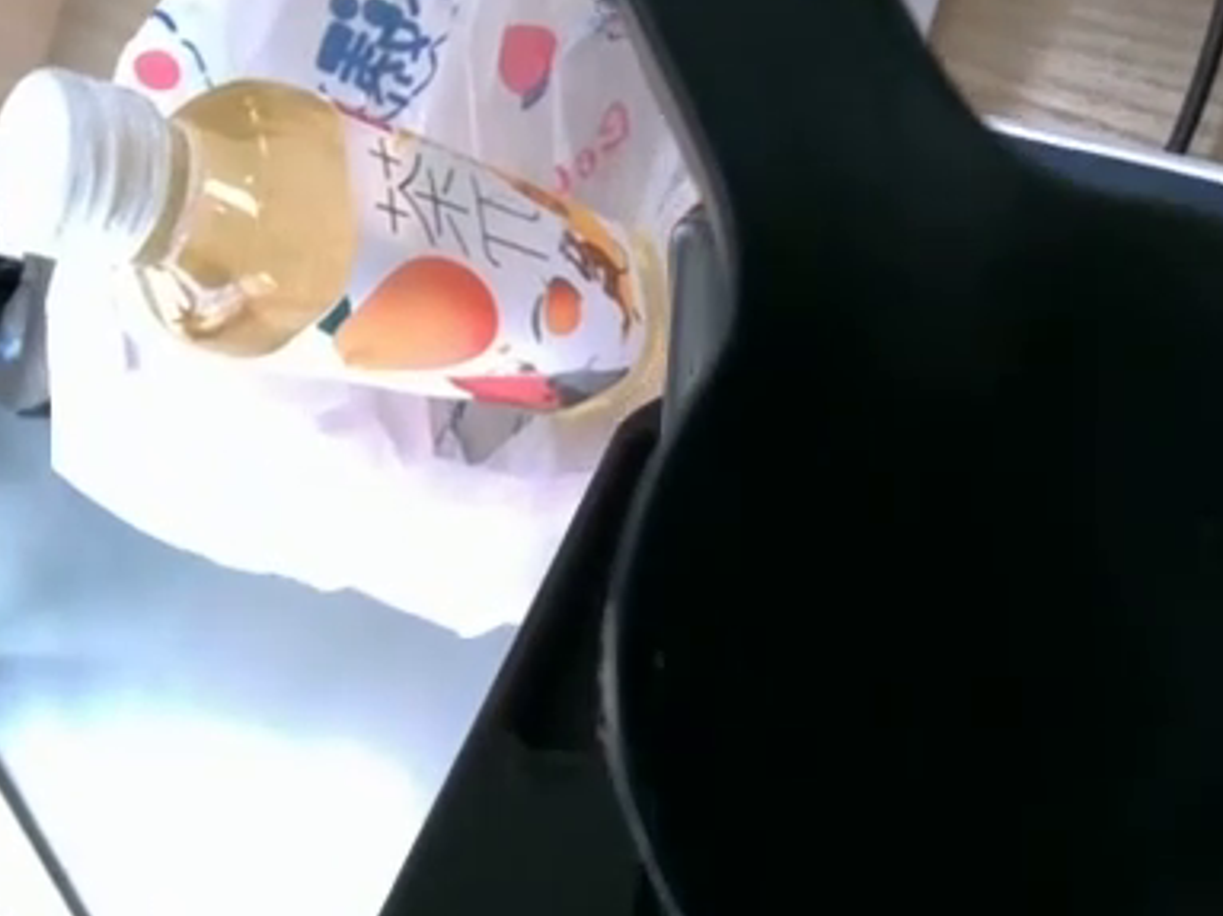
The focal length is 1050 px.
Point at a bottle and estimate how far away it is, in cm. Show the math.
Position in the image: (343, 256)
Edge pixels: (299, 368), (349, 117)
Apparent span = √((349 - 299)² + (368 - 117)²) = 256 px
Physical span ≈ 6.4 cm
Distance = focal length × physical span / apparent span = 1050 × 6.4 / 256 = 26.2 cm
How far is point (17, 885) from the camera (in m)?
2.010
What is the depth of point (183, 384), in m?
0.337
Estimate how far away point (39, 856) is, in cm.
206.6
